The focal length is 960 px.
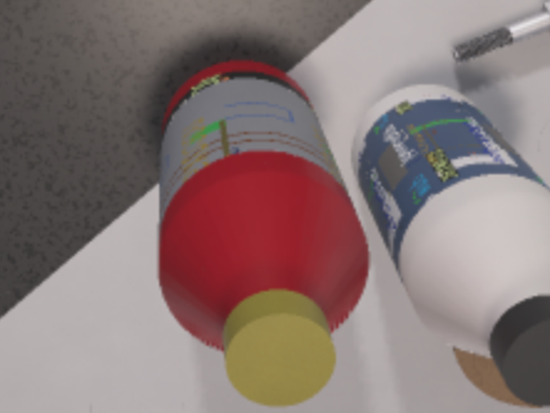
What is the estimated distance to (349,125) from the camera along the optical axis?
0.423 metres

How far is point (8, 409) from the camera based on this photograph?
0.467 m

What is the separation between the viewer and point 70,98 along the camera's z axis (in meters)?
0.405

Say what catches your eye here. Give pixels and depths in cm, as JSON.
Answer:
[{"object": "bolt", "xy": [516, 33], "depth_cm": 40.3}, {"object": "bottle", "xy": [257, 230], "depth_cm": 28.3}]

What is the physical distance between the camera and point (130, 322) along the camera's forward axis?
17.84 inches

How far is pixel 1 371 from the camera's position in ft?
1.502
